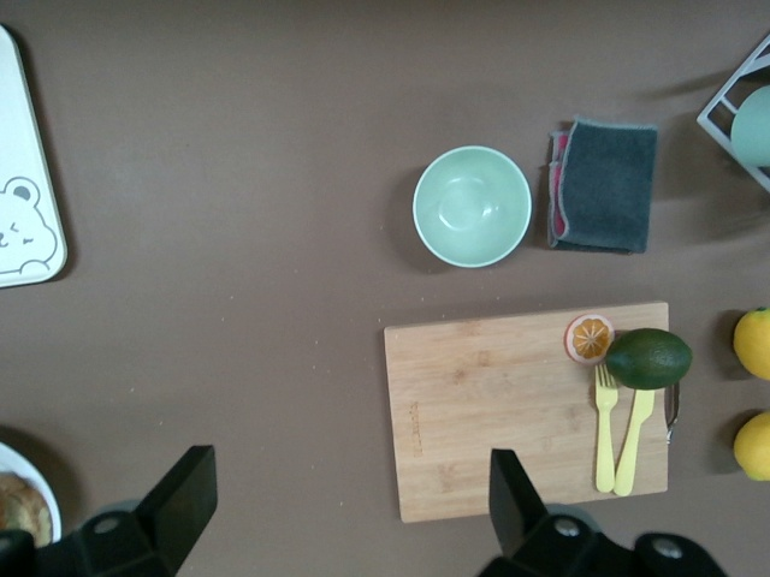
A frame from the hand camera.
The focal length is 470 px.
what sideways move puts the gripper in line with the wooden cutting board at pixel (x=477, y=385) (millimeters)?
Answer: Right 116mm.
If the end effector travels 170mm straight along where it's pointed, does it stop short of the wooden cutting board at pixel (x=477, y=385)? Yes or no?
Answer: Yes.
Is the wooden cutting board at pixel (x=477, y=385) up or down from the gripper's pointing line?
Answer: Down.
